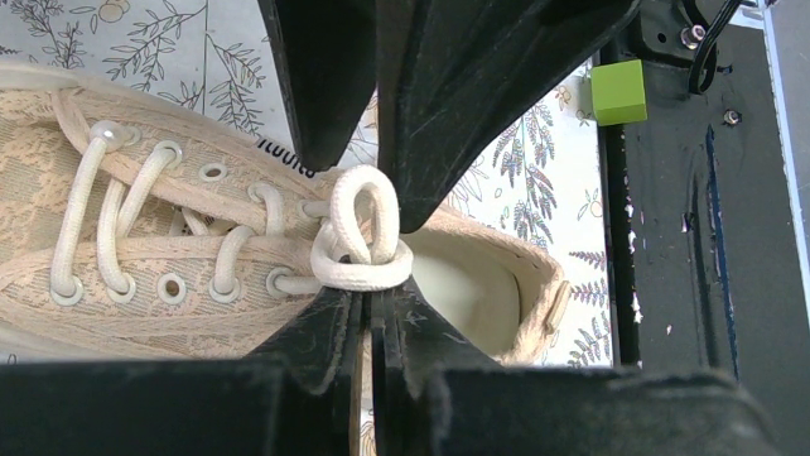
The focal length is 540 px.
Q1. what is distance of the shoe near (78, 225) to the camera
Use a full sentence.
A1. Relative to the camera, the shoe near (78, 225) sits at a depth of 15.4 cm.

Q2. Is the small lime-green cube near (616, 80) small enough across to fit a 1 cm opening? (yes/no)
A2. no

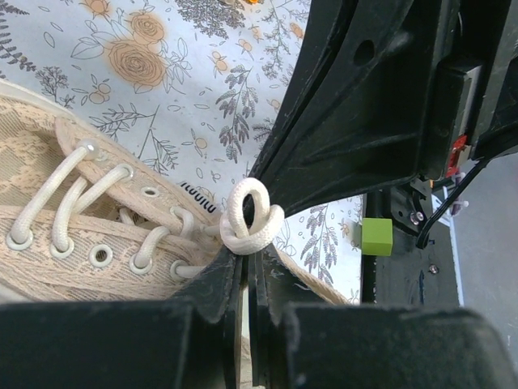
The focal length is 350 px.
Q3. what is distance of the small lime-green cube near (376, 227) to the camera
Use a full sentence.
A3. Relative to the camera, the small lime-green cube near (376, 227) sits at a depth of 30.8 cm.

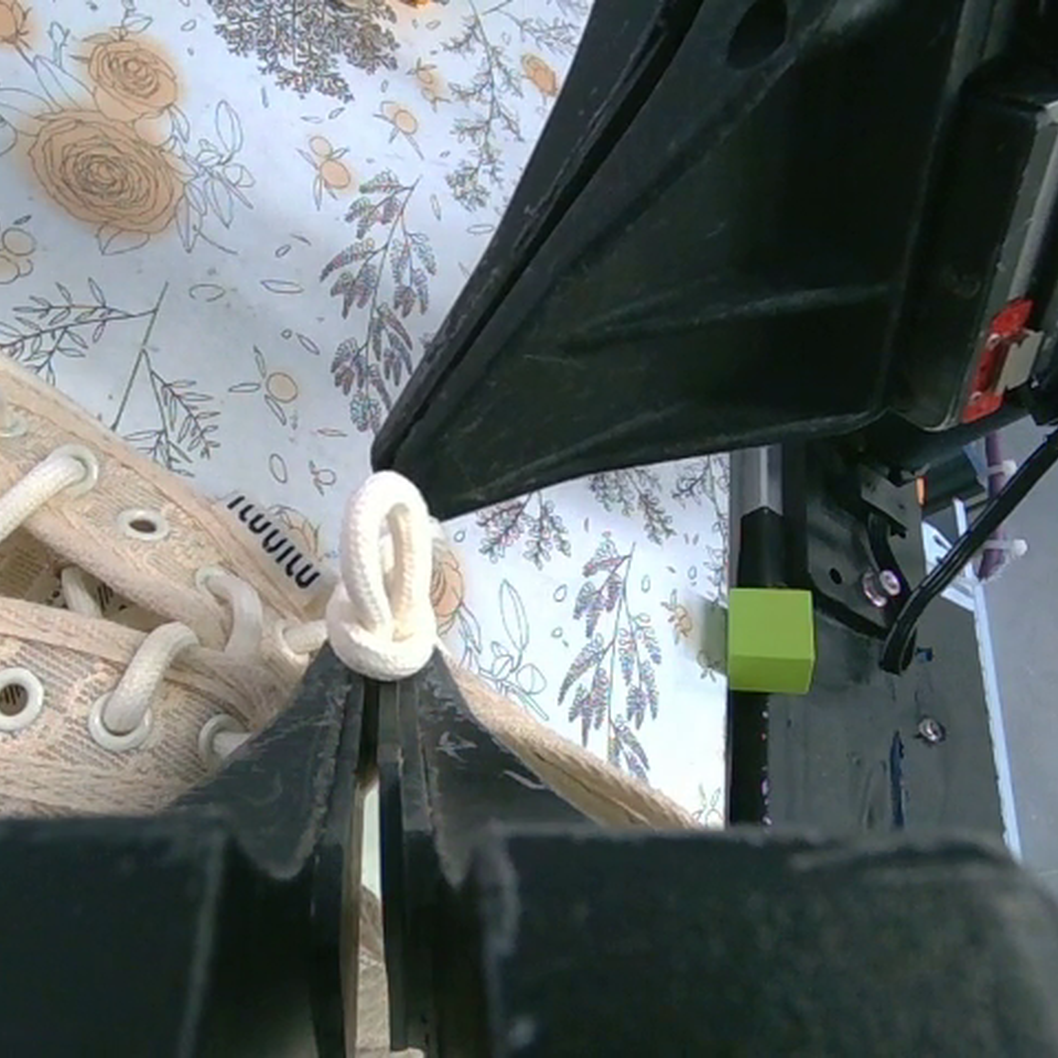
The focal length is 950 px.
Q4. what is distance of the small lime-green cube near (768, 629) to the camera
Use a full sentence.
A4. Relative to the camera, the small lime-green cube near (768, 629) sits at a depth of 30.0 cm.

